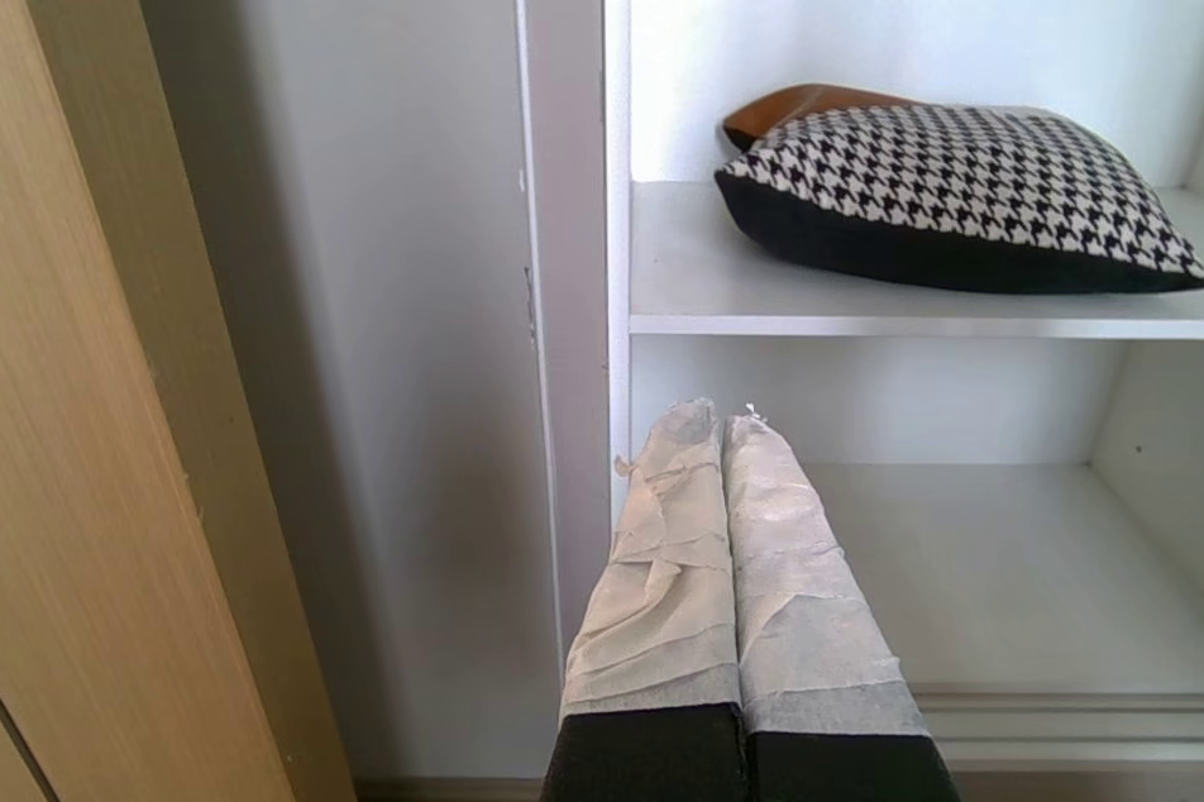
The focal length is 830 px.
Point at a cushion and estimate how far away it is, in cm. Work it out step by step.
Position in the image: (960, 190)
Opposite edges: (713, 176), (1166, 214)
Span in the image = √((1166 - 713)² + (214 - 176)²) = 455 px
Real span ≈ 38.9 cm
Depth = focal length · real span / span in the image = 830 · 38.9 / 455 = 71.0 cm
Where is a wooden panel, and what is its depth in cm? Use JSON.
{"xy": [13, 444], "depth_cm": 30.0}
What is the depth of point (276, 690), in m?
0.370
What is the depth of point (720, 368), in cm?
121.1
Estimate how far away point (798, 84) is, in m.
1.024
